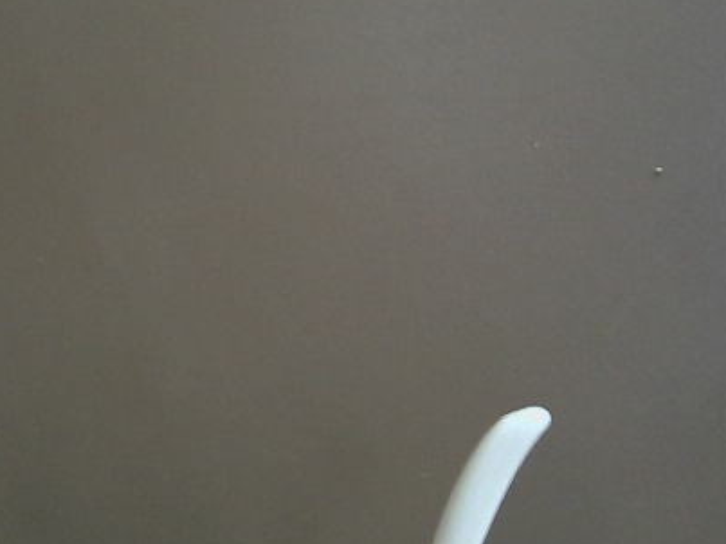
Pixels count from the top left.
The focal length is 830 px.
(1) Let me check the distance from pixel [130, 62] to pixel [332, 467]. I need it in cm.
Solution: 20.4cm
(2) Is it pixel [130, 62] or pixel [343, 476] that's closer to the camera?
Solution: Pixel [343, 476]
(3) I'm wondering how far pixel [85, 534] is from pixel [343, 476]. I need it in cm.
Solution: 8.9cm
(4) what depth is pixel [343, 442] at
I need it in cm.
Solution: 27.0cm
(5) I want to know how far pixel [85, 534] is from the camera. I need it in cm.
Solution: 27.2cm
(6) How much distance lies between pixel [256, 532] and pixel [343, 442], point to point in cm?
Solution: 4.0cm
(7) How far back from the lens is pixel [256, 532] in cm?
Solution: 26.2cm
